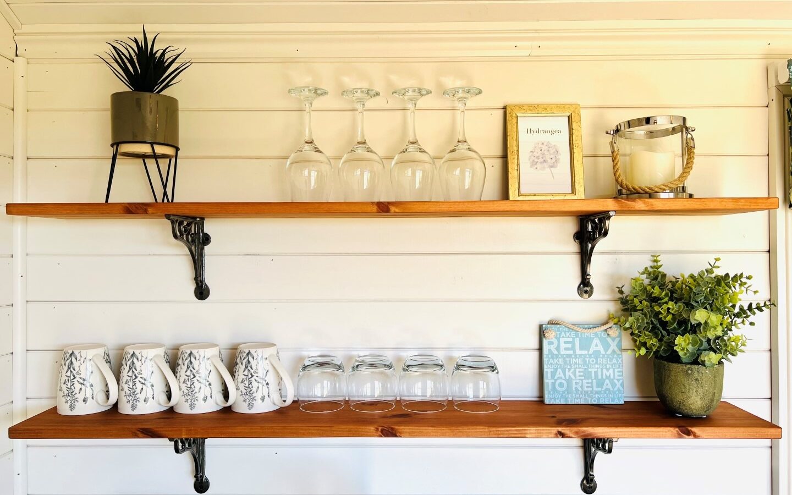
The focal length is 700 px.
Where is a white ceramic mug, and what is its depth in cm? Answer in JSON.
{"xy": [86, 380], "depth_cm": 117.7}
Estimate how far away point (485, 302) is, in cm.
128.0
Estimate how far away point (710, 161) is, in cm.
126.9
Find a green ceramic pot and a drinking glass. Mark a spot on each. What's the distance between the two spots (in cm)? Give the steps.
Green ceramic pot: at (688, 387), depth ≈ 114.4 cm
Drinking glass: at (309, 158), depth ≈ 116.3 cm
Offset in the image plane ≈ 72.5 cm
Depth offset = 116.3 − 114.4 = 1.9 cm
Straight-line distance = √(offset in the image plane² + depth offset²) = √(72.5² + 1.9²) = 72.5 cm
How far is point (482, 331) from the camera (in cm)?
127.8
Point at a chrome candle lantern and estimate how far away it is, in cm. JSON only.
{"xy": [653, 157], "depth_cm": 116.0}
